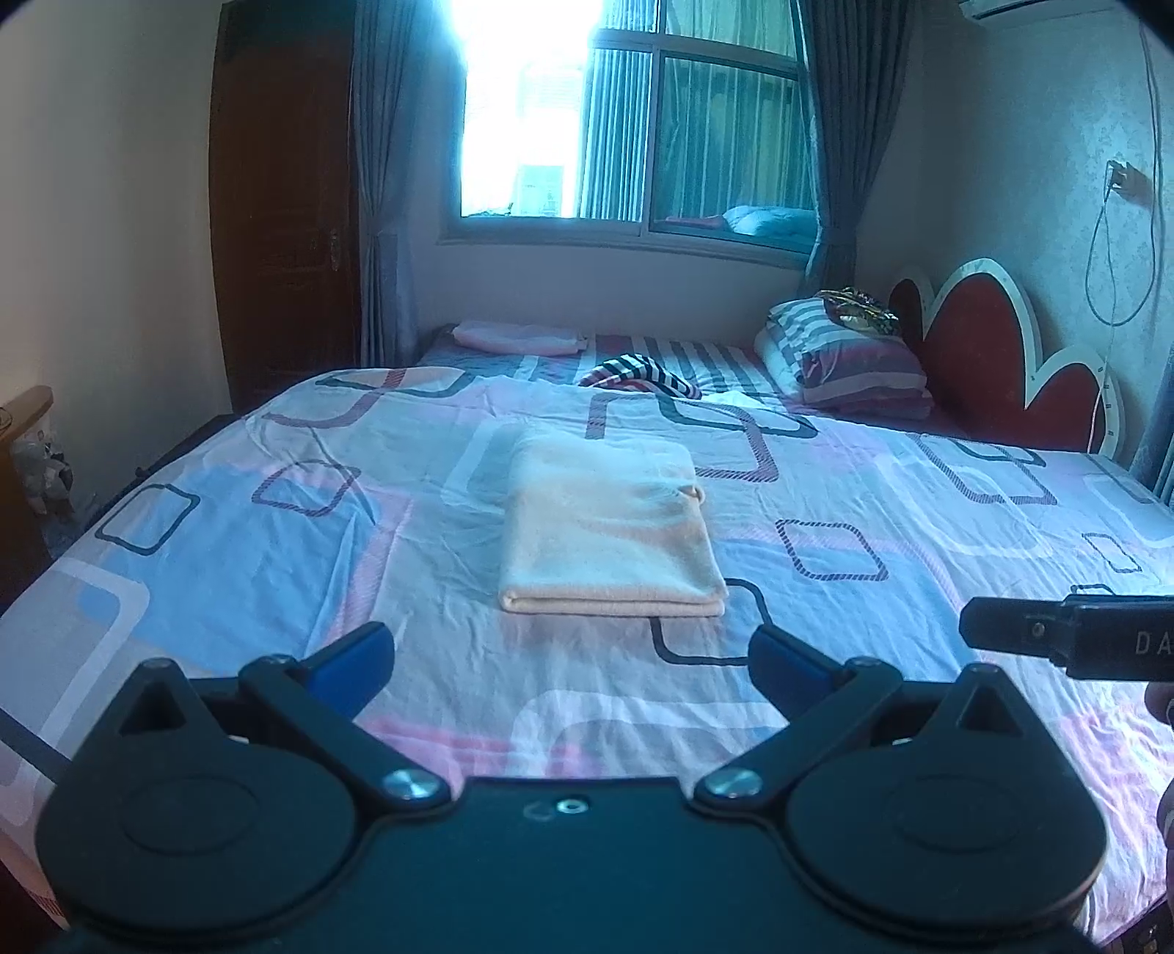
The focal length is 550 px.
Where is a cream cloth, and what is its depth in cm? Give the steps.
Location: (608, 525)
Opposite edges: (504, 516), (706, 526)
Size in pixels = sqrt((706 - 504)^2 + (526 - 516)^2) = 202 px
Real size ≈ 17.8 cm
Depth = focal length * real size / size in pixels = 550 * 17.8 / 202 = 48.5 cm
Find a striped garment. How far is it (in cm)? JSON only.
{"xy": [638, 366], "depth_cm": 128.2}
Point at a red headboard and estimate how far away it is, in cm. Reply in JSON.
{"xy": [990, 352], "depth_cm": 139.0}
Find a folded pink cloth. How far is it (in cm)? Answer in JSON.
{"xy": [517, 338], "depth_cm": 200.6}
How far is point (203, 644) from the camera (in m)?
0.33
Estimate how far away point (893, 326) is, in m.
1.64
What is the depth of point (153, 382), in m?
1.90
